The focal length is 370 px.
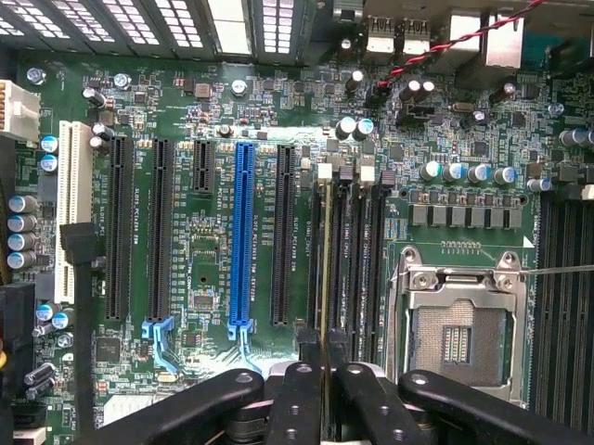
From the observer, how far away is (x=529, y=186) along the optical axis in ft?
0.642

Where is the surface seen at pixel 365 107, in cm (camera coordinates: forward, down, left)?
(19.0, -6.3, -3.6)

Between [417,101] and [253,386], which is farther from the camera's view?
[417,101]

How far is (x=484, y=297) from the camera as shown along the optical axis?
191 millimetres

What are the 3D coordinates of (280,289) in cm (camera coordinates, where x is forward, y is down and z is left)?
(18.5, 3.2, 0.8)

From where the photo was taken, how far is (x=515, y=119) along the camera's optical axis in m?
0.194

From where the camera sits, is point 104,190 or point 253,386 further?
point 104,190

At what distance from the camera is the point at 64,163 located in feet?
0.550

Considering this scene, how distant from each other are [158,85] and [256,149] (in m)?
0.059

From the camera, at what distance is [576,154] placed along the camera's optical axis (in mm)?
198

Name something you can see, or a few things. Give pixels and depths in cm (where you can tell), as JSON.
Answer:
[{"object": "empty processor socket", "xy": [458, 338], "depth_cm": 19.4}, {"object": "ram", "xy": [326, 269]}]

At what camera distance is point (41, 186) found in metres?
0.176

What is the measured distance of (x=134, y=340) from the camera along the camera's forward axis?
0.610 feet

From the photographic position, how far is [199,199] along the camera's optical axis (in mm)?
186

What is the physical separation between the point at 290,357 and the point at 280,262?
51mm

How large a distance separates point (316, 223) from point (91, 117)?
4.94 inches

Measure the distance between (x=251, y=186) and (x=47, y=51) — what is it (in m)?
0.122
